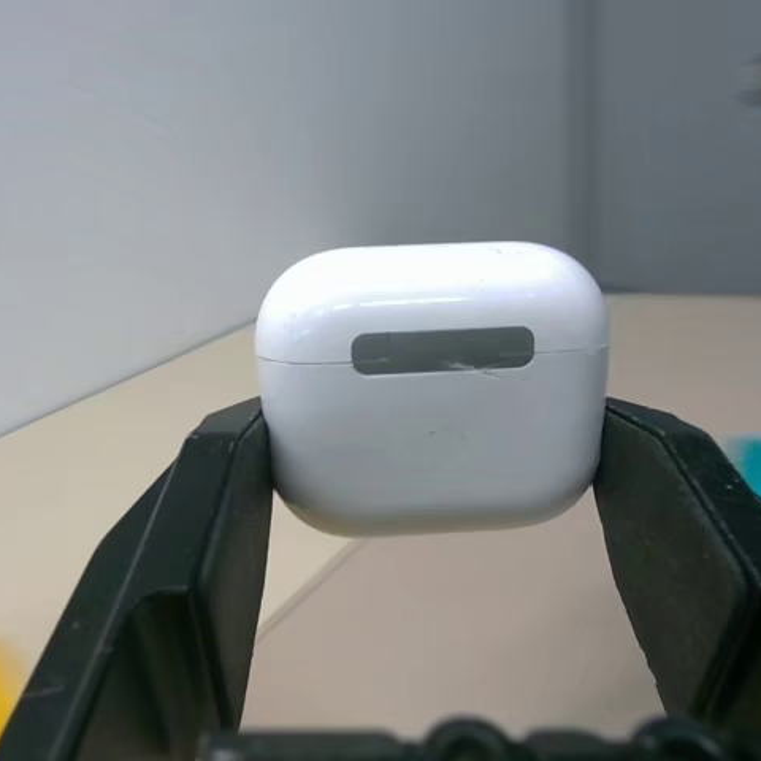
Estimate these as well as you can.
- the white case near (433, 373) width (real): 4.7 cm.
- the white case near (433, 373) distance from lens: 8.3 cm.
